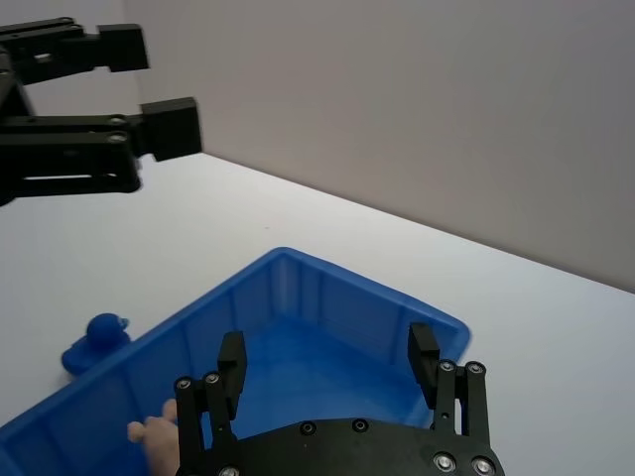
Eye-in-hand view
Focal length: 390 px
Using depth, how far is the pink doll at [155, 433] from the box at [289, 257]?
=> 6.8 inches
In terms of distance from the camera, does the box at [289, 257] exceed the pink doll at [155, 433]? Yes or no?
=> yes
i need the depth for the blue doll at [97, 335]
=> 12.3 inches
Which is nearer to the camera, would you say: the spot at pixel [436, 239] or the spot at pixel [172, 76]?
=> the spot at pixel [436, 239]
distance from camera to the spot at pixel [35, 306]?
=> 15.4 inches
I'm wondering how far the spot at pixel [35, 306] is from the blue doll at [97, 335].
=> 5.3 inches
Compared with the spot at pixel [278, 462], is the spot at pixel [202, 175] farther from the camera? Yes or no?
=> yes
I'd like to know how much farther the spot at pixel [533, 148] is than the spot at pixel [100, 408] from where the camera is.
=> 7.7 inches
